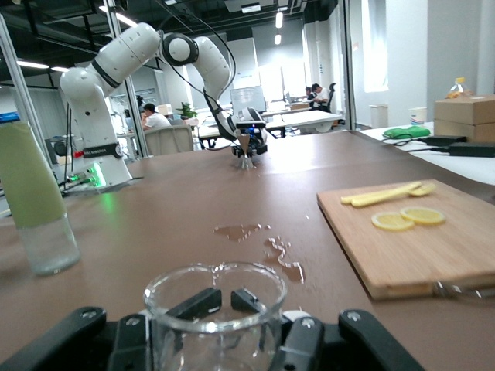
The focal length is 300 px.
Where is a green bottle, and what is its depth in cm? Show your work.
Position in the image: (31, 201)
Opposite edges: (7, 122), (60, 271)
Span in the image = √((60 - 7)² + (271 - 122)²) = 158 px
Actual span ≈ 23.6 cm
Depth = focal length × actual span / span in the image = 300 × 23.6 / 158 = 44.8 cm
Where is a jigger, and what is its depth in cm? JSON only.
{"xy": [244, 147], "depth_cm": 102.9}
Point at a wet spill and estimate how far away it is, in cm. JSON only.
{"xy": [291, 270], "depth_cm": 38.7}
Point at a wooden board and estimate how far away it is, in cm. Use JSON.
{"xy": [433, 256], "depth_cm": 34.2}
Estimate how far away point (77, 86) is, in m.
0.902
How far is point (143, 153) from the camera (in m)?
1.710
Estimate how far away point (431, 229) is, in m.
0.401
